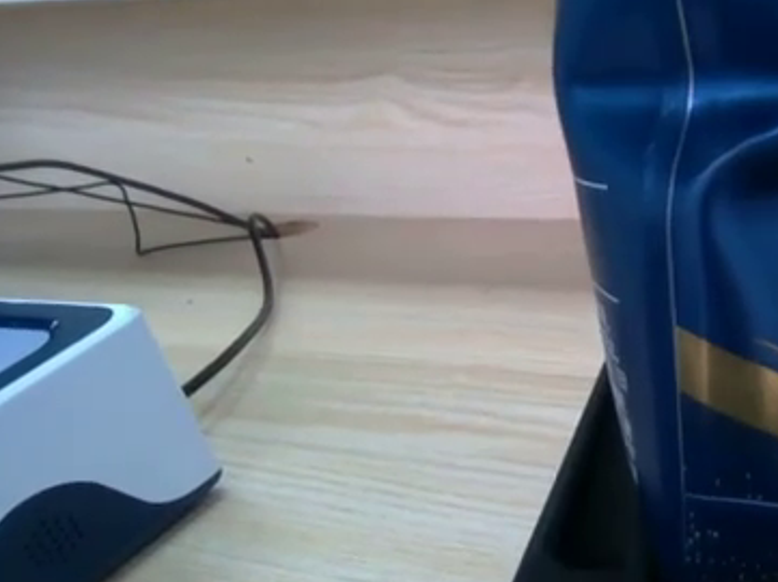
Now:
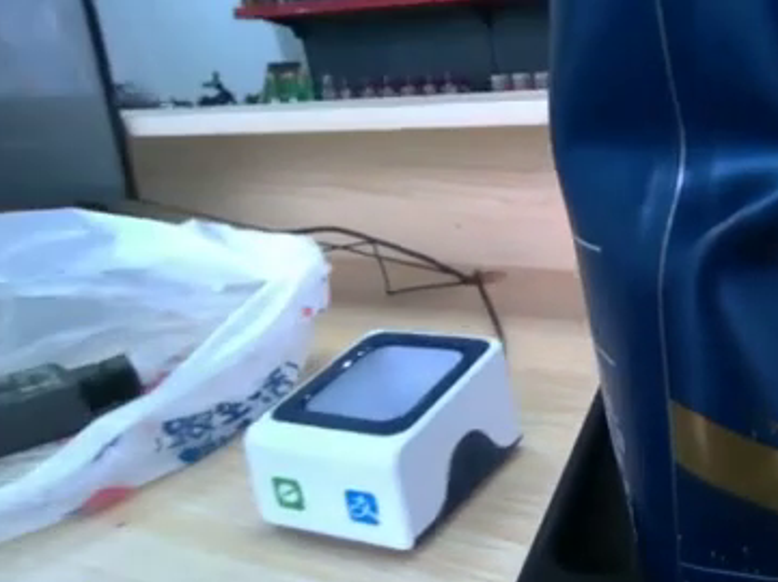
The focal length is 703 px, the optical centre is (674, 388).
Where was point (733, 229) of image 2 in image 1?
on the gripper
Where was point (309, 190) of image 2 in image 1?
[37, 115]
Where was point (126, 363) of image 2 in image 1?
out of view
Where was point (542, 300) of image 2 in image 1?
[359, 256]
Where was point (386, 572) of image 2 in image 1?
out of view
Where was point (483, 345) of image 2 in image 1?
[100, 319]
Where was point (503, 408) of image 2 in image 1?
[161, 430]
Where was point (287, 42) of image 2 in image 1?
out of view
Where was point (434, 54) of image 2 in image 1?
out of view
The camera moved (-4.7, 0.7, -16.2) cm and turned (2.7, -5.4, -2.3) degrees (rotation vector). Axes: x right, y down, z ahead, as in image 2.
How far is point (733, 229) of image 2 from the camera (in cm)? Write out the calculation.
Same point in image 1: it moves with the camera, so can't triangulate
Depth by eye ≈ 5.6 cm
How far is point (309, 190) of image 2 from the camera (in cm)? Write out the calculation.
Same point in image 1: (37, 115)
Lens distortion: small
Corrected for the turn = (37, 115) rotated by (-2.7, 5.4, 2.3) degrees = (167, 149)
Parallax in x = 167 − 309 = -142 px
Pixels from centre = 167 − 674 = -507 px
Depth = (focal length × move right − pixels from centre × move ahead) / parallax = (703 × (-4.7) − (-507) × (-16.2)) / (-142) = (-3304.1 − 8213.4) / (-142) = -11517.5 / (-142) = 81.1 cm
